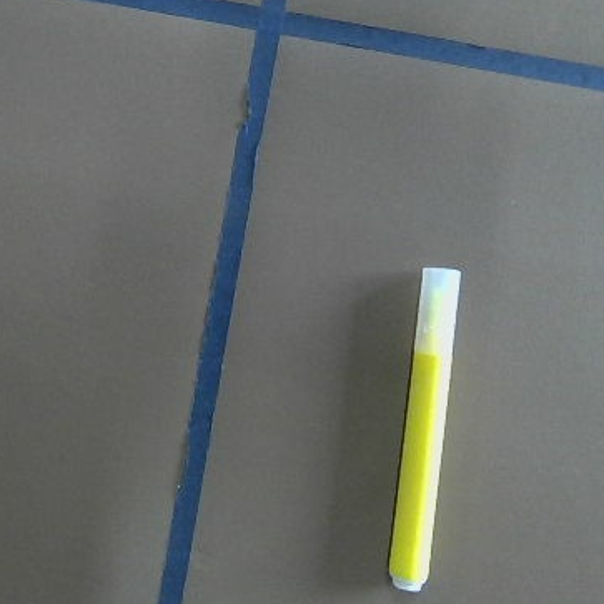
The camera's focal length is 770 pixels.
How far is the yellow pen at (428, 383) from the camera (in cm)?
31.7
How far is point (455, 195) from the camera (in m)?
0.331
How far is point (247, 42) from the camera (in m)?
0.329
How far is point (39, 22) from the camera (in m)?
0.327
